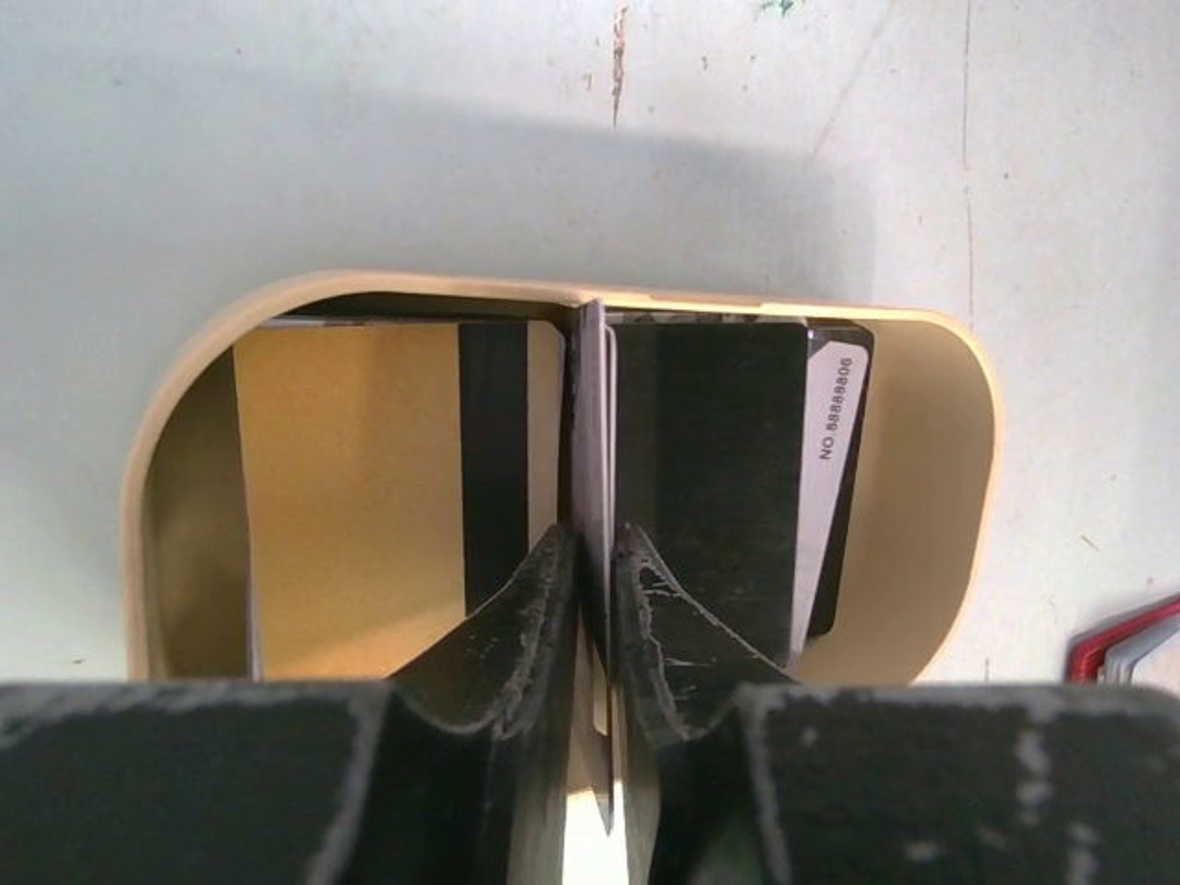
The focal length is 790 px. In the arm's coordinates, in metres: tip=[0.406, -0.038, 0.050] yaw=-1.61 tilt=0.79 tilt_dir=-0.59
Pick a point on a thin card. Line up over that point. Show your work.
Thin card: pixel (592, 406)
Where the gripper would land: (513, 487)
Error right in the image: about 0.000 m
Error up in the image: about 0.026 m
Image right, in the arm's axes = (cos(yaw), sin(yaw)) = (cos(-1.61), sin(-1.61)) = (-0.039, -0.999)
Image up, in the arm's axes = (-sin(yaw), cos(yaw)) = (0.999, -0.039)
Move = error right * image right + error up * image up = 0.000 * (-0.039, -0.999) + 0.026 * (0.999, -0.039) = (0.026, -0.001) m
New position = tip + move = (0.406, -0.038) + (0.026, -0.001) = (0.432, -0.039) m
Length of the move = sqrt(0.026^2 + (-0.001)^2) = 0.026 m
Lined up already (within 0.02 m)? 0.026 >= 0.02, so no
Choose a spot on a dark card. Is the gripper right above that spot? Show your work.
Dark card: pixel (729, 461)
Where the gripper would land: (513, 487)
Error right in the image: about 0.038 m
Error up in the image: about 0.008 m
Image right, in the arm's axes = (cos(yaw), sin(yaw)) = (cos(-1.61), sin(-1.61)) = (-0.039, -0.999)
Image up, in the arm's axes = (-sin(yaw), cos(yaw)) = (0.999, -0.039)
Move = error right * image right + error up * image up = 0.038 * (-0.039, -0.999) + 0.008 * (0.999, -0.039) = (0.007, -0.038) m
New position = tip + move = (0.406, -0.038) + (0.007, -0.038) = (0.413, -0.076) m
Length of the move = sqrt(0.007^2 + (-0.038)^2) = 0.039 m
Lined up (within 0.02 m)? 0.039 >= 0.02, so no
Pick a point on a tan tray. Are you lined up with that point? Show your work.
Tan tray: pixel (946, 461)
Where the gripper would land: (513, 487)
Error right in the image: about 0.108 m
Error up in the image: about 0.000 m
Image right, in the arm's axes = (cos(yaw), sin(yaw)) = (cos(-1.61), sin(-1.61)) = (-0.039, -0.999)
Image up, in the arm's axes = (-sin(yaw), cos(yaw)) = (0.999, -0.039)
Move = error right * image right + error up * image up = 0.108 * (-0.039, -0.999) + 0.000 * (0.999, -0.039) = (-0.004, -0.108) m
New position = tip + move = (0.406, -0.038) + (-0.004, -0.108) = (0.402, -0.146) m
Length of the move = sqrt((-0.004)^2 + (-0.108)^2) = 0.108 m
Lined up (within 0.02 m)? 0.108 >= 0.02, so no
